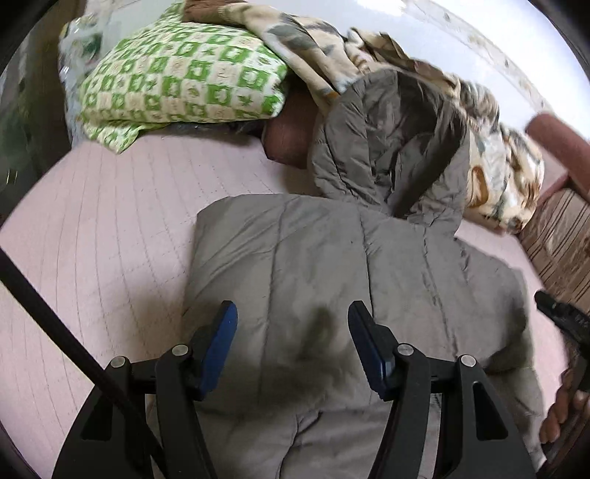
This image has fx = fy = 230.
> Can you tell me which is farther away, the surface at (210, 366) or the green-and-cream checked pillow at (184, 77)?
The green-and-cream checked pillow at (184, 77).
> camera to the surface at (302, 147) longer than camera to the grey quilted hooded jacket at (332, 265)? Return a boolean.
True
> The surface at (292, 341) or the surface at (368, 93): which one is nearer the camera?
The surface at (292, 341).
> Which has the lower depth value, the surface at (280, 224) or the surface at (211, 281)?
The surface at (211, 281).
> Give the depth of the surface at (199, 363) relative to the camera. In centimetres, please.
6.4 centimetres.
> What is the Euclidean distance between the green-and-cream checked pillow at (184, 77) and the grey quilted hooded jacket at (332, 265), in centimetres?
37.5 centimetres.
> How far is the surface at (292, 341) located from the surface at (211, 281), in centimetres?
7.2 centimetres.
